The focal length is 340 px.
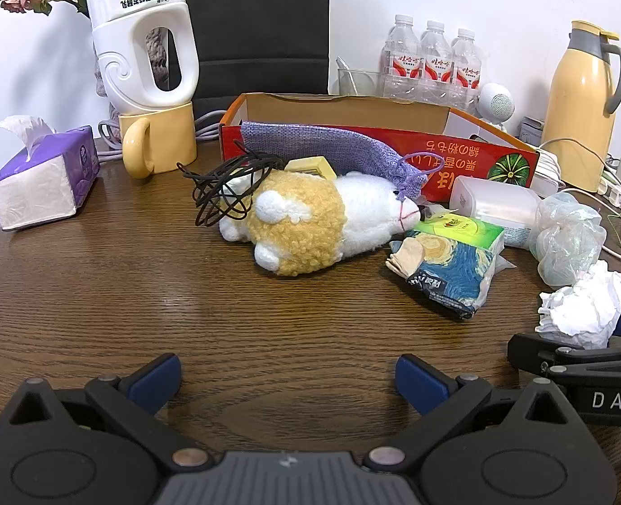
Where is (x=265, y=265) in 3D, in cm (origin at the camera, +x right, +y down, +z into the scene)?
(-2.6, 0.8, 19.5)

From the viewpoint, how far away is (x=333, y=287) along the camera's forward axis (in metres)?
0.204

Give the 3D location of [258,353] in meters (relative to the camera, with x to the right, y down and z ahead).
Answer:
(-0.025, 0.050, 0.160)

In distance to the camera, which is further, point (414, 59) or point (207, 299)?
point (414, 59)

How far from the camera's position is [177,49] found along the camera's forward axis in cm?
32.5

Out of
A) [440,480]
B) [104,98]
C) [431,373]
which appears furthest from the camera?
[104,98]

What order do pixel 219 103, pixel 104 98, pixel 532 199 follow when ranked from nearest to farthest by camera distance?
pixel 532 199
pixel 219 103
pixel 104 98

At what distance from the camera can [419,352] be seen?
0.164 m

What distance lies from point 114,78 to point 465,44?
1.896 feet

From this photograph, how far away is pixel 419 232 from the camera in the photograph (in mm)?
220

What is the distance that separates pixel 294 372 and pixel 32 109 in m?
0.839

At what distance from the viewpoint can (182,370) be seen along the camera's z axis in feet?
0.486

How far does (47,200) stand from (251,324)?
257mm

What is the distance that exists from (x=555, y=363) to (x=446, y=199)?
23.3 centimetres

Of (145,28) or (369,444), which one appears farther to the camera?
(145,28)

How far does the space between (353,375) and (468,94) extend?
59.3cm

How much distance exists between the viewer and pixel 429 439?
6.3 centimetres

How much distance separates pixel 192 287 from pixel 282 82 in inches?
15.57

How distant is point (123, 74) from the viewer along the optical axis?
288 millimetres

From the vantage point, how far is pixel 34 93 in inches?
20.00

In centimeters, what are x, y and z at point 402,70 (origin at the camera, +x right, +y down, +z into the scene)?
(16.3, -31.9, 51.1)

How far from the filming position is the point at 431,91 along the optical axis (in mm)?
536

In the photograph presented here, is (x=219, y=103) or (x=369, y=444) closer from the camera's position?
(x=369, y=444)
